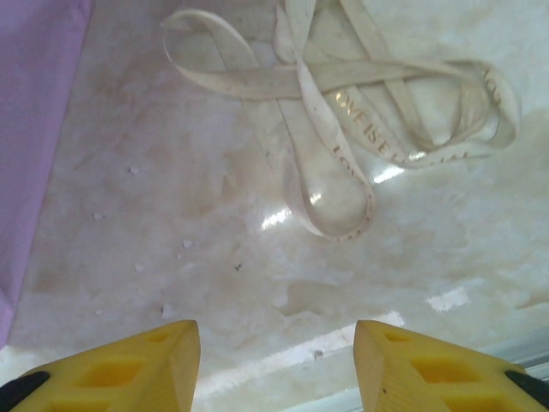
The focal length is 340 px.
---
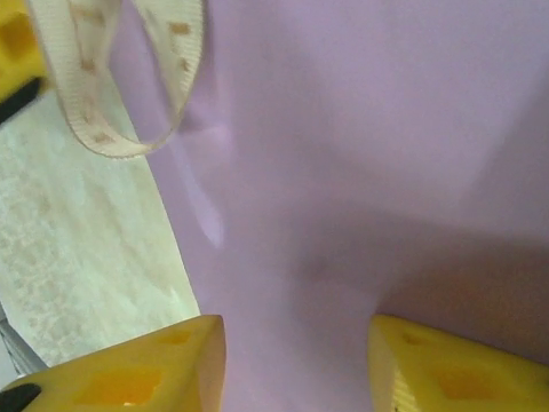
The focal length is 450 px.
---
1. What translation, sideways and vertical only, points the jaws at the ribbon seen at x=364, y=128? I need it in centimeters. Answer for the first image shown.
The offset is 6.2cm to the right and 2.1cm up.
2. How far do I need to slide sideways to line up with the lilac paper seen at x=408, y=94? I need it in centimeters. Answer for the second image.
My estimate is 1.9cm to the right.
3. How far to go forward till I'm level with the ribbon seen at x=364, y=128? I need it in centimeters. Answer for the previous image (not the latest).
The ribbon seen at x=364, y=128: 16.4cm.
